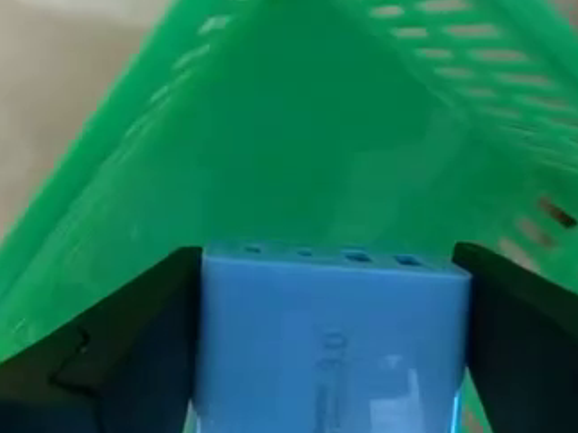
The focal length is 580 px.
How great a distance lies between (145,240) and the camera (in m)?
0.150

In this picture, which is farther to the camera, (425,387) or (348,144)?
(348,144)

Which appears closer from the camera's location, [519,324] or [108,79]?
[519,324]

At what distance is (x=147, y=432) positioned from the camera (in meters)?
0.077

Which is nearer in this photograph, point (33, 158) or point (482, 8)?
point (482, 8)

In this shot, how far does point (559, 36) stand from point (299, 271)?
0.053 m

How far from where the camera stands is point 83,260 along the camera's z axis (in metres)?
0.151

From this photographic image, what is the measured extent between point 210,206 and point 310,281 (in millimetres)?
61

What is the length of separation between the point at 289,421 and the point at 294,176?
0.068m

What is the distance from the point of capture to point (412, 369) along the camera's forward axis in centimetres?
9.7

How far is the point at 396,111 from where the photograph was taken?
0.145 metres

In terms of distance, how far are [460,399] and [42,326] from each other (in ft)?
0.361

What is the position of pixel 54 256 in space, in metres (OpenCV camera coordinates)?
(-0.060, 0.010, 0.149)

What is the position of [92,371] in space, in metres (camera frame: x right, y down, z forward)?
(-0.021, 0.016, 0.063)

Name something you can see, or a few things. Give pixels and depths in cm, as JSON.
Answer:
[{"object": "green basket", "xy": [426, 86], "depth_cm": 14.3}, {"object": "lavender block", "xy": [328, 364], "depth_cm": 9.6}]

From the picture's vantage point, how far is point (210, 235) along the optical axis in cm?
15.1

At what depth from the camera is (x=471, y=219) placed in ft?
0.523

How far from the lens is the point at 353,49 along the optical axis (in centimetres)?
13.7
